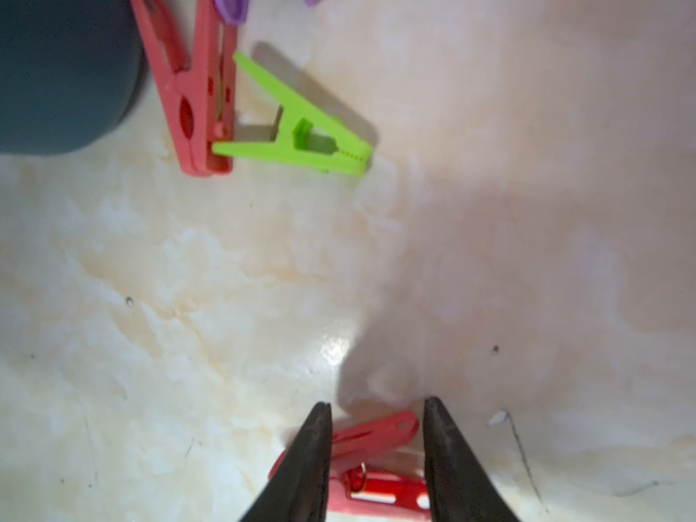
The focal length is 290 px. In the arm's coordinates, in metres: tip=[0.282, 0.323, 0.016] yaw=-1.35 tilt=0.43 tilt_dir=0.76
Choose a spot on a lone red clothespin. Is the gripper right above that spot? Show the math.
Lone red clothespin: at (377, 434)
Going straight down, the gripper lands at: (384, 415)
Error right in the picture ≈ -0.002 m
Error up in the picture ≈ -0.006 m
Picture right, in the arm's axes = (cos(yaw), sin(yaw)) = (cos(-1.35), sin(-1.35)) = (0.219, -0.976)
Picture up, in the arm's axes = (-sin(yaw), cos(yaw)) = (0.976, 0.219)
Move = error right * picture right + error up * picture up = -0.002 * (0.219, -0.976) + (-0.006) * (0.976, 0.219) = (-0.006, 0.001) m
Goal = tip + move = (0.282, 0.323) + (-0.006, 0.001) = (0.276, 0.324) m
Length of the move = sqrt((-0.006)^2 + 0.001^2) = 0.006 m
Lined up (within 0.02 m)? 0.006 < 0.02, so yes
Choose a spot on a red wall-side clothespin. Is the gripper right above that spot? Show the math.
Red wall-side clothespin: at (195, 99)
Going straight down, the gripper lands at: (384, 415)
Error right in the picture ≈ -0.056 m
Error up in the picture ≈ 0.094 m
Picture right, in the arm's axes = (cos(yaw), sin(yaw)) = (cos(-1.35), sin(-1.35)) = (0.219, -0.976)
Picture up, in the arm's axes = (-sin(yaw), cos(yaw)) = (0.976, 0.219)
Move = error right * picture right + error up * picture up = -0.056 * (0.219, -0.976) + 0.094 * (0.976, 0.219) = (0.079, 0.075) m
Goal = tip + move = (0.282, 0.323) + (0.079, 0.075) = (0.361, 0.398) m
Length of the move = sqrt(0.079^2 + 0.075^2) = 0.109 m
Lined up (within 0.02 m)? 0.109 >= 0.02, so no
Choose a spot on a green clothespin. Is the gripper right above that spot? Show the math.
Green clothespin: at (296, 135)
Going straight down, the gripper lands at: (384, 415)
Error right in the picture ≈ -0.026 m
Error up in the picture ≈ 0.085 m
Picture right, in the arm's axes = (cos(yaw), sin(yaw)) = (cos(-1.35), sin(-1.35)) = (0.219, -0.976)
Picture up, in the arm's axes = (-sin(yaw), cos(yaw)) = (0.976, 0.219)
Move = error right * picture right + error up * picture up = -0.026 * (0.219, -0.976) + 0.085 * (0.976, 0.219) = (0.077, 0.044) m
Goal = tip + move = (0.282, 0.323) + (0.077, 0.044) = (0.359, 0.367) m
Length of the move = sqrt(0.077^2 + 0.044^2) = 0.089 m
Lined up (within 0.02 m)? 0.089 >= 0.02, so no
